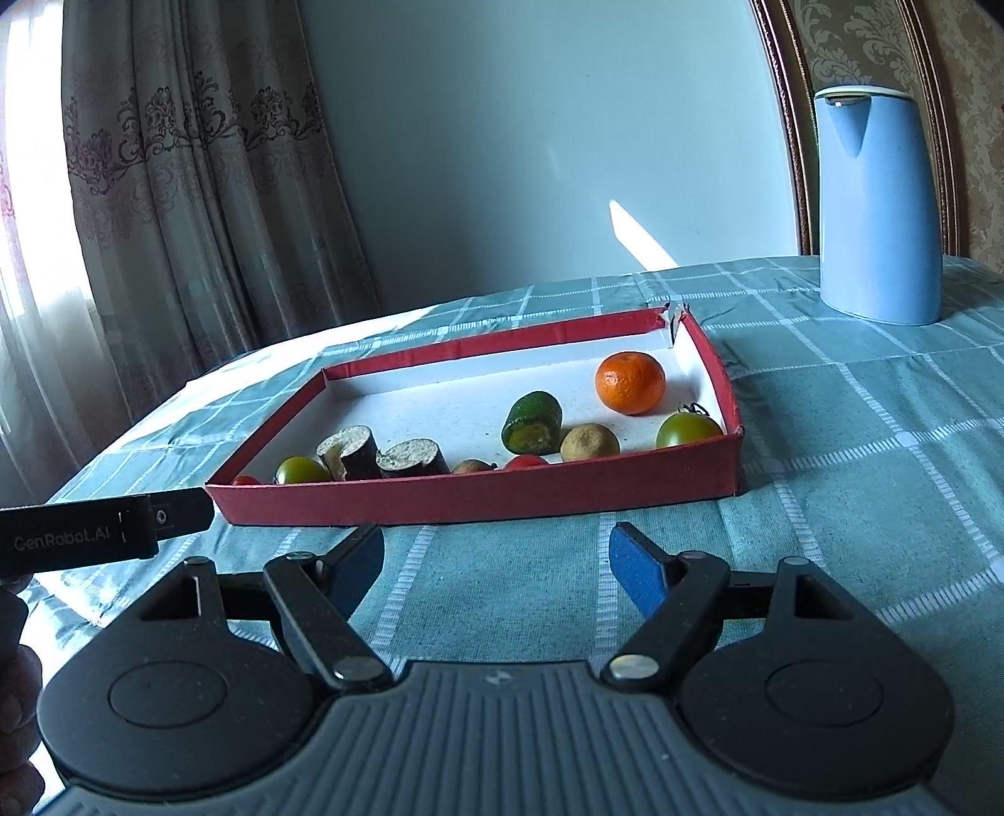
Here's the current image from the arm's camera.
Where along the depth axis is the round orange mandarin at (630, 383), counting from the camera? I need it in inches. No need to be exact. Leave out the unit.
10
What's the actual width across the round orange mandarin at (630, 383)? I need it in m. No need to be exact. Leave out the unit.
0.04
